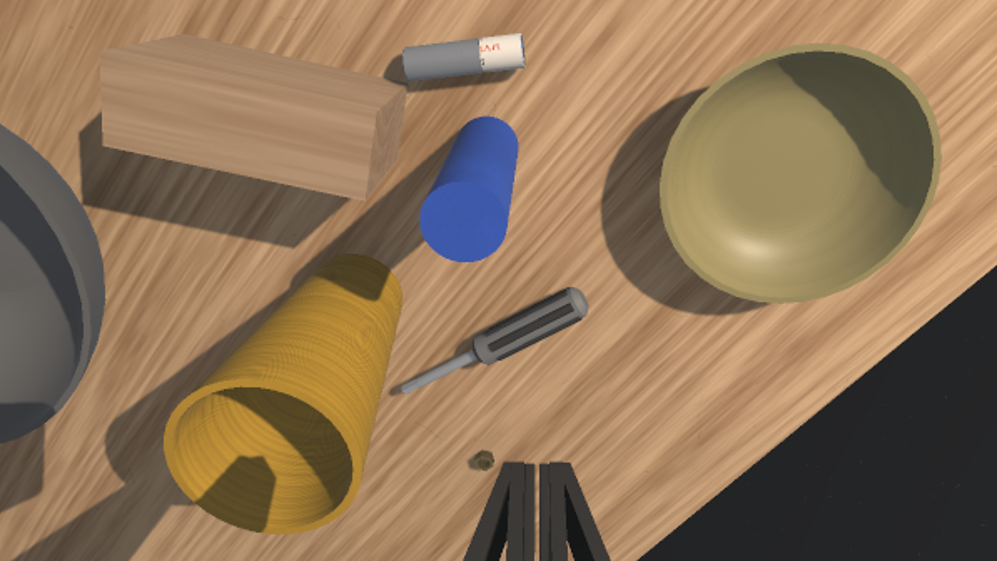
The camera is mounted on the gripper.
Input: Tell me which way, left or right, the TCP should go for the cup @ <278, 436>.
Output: left
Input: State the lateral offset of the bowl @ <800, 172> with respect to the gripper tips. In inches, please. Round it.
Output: right: 5
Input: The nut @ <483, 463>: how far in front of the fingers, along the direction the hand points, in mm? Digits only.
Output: 190
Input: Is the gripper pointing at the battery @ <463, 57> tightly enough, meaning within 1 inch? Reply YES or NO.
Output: NO
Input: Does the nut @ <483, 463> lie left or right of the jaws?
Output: left
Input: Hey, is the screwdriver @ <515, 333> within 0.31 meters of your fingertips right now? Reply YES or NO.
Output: YES
